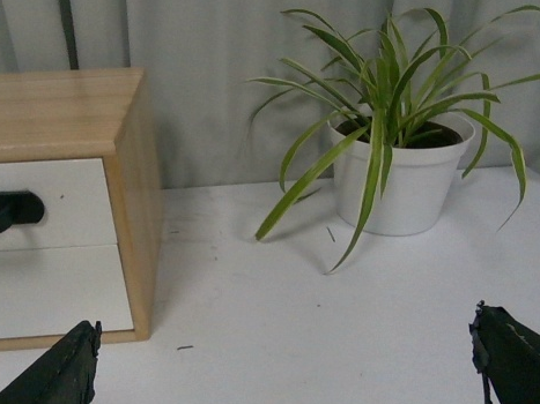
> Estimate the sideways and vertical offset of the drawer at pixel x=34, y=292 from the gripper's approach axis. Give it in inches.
Move 7.2in left and 7.6in down.
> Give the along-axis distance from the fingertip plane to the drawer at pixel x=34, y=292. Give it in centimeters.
It's 24.7cm.
